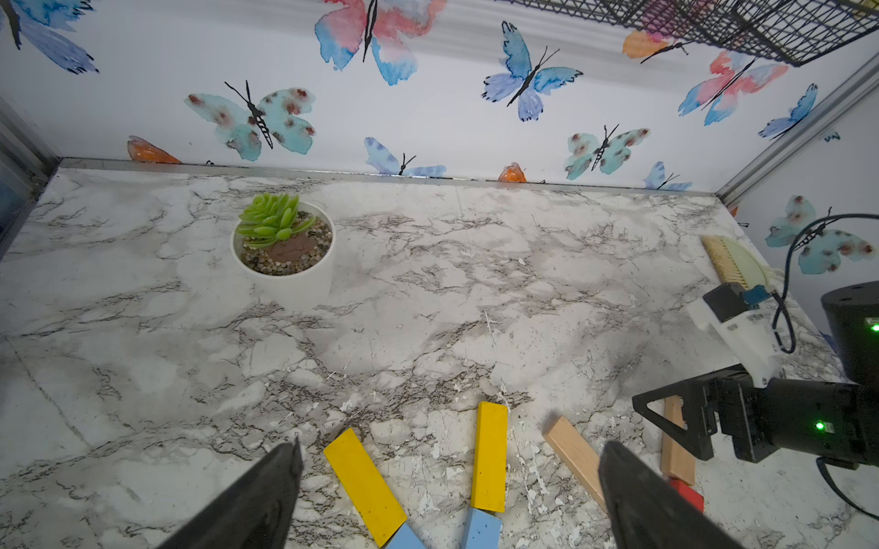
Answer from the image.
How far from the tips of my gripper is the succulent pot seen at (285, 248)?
About 25.9 cm straight-line.

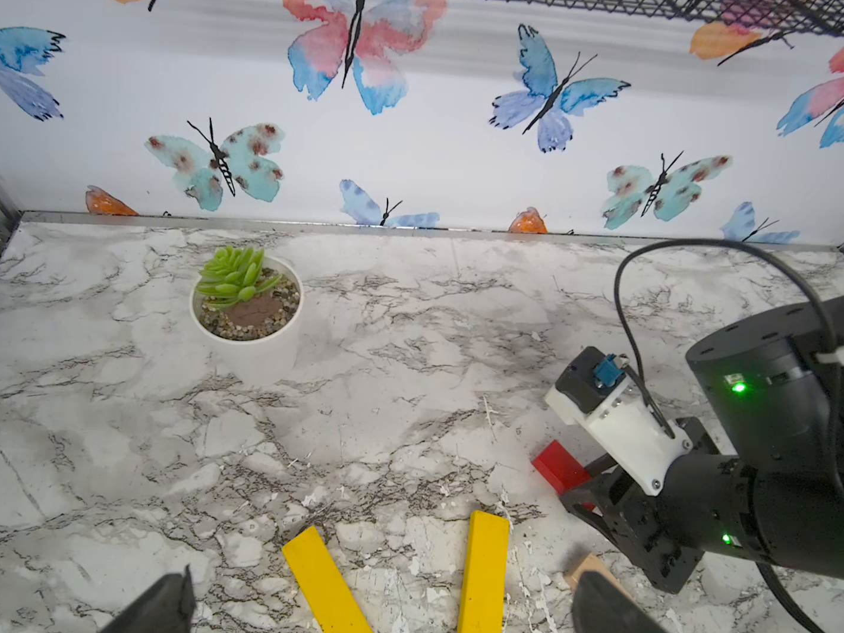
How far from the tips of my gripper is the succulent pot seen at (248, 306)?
About 27.2 cm straight-line.

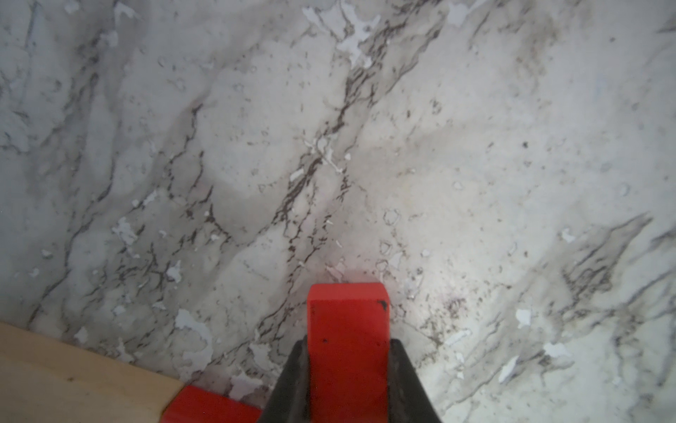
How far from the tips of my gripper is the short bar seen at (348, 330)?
About 2.0 cm straight-line.

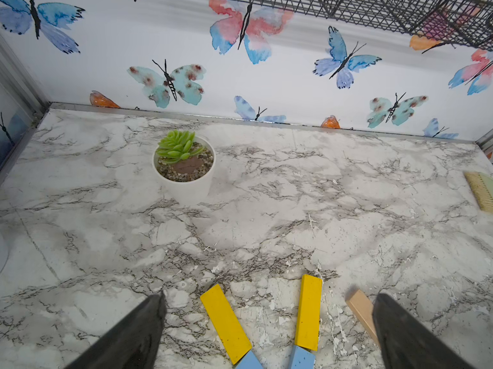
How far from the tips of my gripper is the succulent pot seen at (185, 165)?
About 26.6 cm straight-line.

